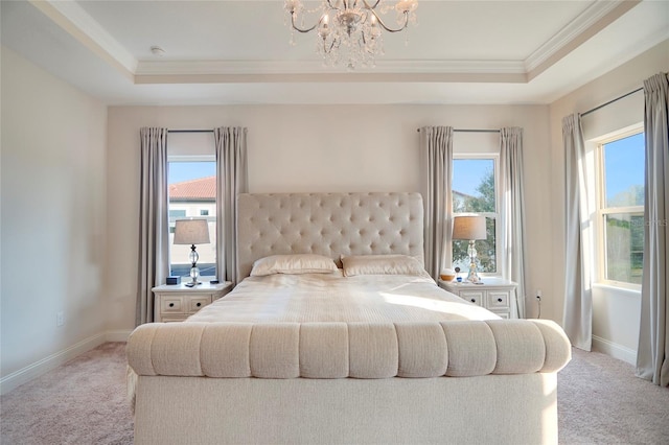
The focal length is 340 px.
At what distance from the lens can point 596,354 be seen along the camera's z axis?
3201 millimetres

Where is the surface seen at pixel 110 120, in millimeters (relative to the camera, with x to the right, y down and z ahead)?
(-2557, -1162, 3869)

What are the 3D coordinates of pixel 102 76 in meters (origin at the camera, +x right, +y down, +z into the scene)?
(-2.17, -1.37, 3.19)

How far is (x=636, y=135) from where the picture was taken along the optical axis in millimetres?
3096

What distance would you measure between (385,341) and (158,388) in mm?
917

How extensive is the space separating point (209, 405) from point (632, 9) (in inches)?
137

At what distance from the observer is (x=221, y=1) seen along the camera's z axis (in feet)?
8.11

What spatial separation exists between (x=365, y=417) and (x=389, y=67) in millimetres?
3063

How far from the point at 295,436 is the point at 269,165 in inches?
118

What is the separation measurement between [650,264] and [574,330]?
1.07m

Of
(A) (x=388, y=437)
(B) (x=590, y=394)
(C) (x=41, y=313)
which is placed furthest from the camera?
(C) (x=41, y=313)

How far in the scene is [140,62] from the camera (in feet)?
10.8

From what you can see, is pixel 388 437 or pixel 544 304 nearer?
pixel 388 437

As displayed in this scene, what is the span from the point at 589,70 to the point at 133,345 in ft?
13.7

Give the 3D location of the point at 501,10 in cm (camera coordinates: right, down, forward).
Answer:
(128, -163, 261)

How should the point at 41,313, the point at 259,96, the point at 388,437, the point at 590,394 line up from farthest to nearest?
the point at 259,96 > the point at 41,313 > the point at 590,394 > the point at 388,437

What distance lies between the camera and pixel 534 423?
1378mm

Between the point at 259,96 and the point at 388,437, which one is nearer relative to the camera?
the point at 388,437

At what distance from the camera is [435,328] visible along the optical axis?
1.37m

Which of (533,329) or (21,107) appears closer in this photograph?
(533,329)

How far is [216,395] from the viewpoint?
1.33 meters

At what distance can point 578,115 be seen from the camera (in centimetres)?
342

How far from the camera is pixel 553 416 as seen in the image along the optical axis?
1.40 m
